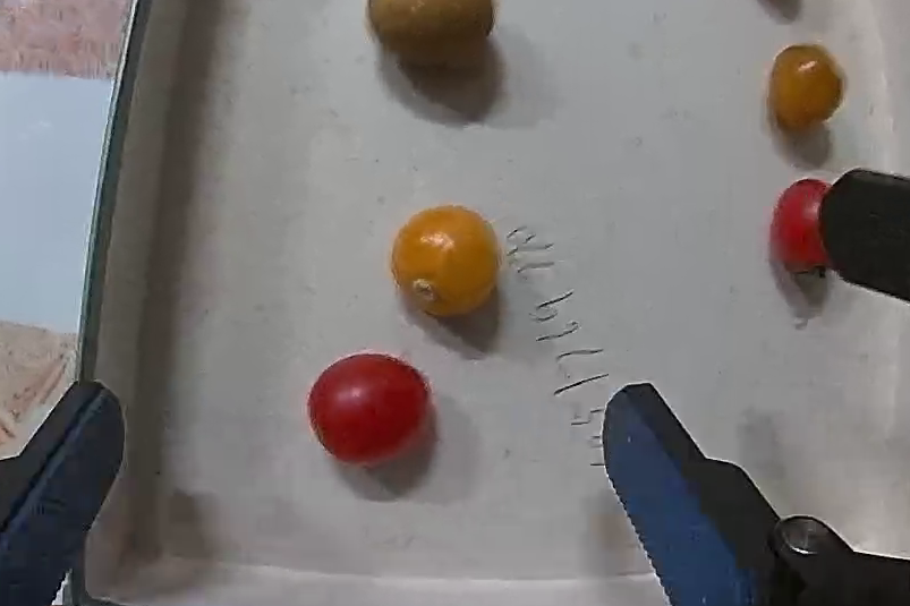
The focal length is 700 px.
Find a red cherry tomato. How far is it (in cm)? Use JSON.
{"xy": [370, 400], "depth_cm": 13.1}
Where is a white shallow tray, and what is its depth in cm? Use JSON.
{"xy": [622, 155], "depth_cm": 15.9}
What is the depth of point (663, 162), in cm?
15.9
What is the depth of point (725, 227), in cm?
15.7
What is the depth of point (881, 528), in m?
0.143
